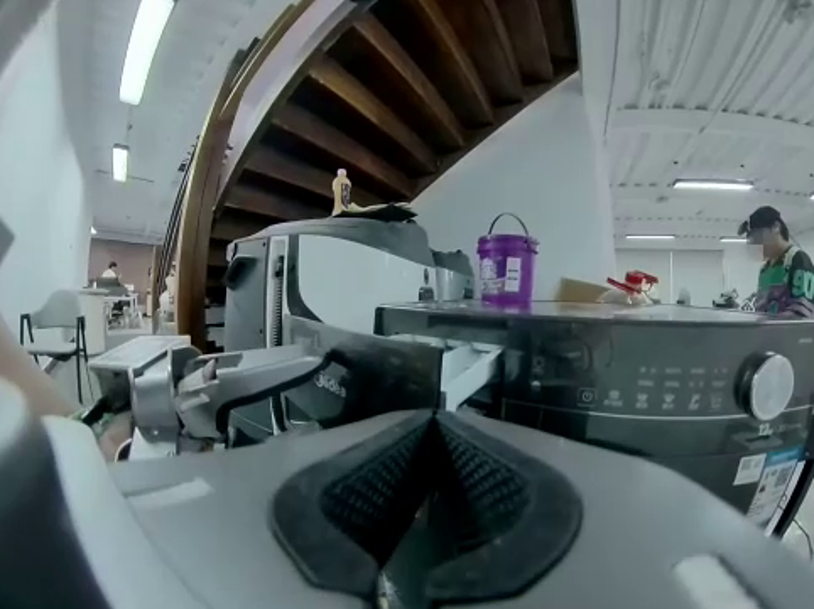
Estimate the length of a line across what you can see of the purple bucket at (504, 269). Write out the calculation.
Real size ≈ 13.9 cm
Edges: (480, 259), (534, 259)
Apparent size = 534 - 480 = 54 px
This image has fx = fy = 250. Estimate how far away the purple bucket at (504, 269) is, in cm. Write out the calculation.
Depth = focal length * real size / apparent size = 250 * 13.9 / 54 = 64.4 cm
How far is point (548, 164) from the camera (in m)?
1.577
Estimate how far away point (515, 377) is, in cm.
25.3
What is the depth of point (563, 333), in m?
0.235
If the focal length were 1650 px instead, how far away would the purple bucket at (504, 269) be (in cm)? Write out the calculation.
Depth = focal length * real size / apparent size = 1650 * 13.9 / 54 = 424.7 cm
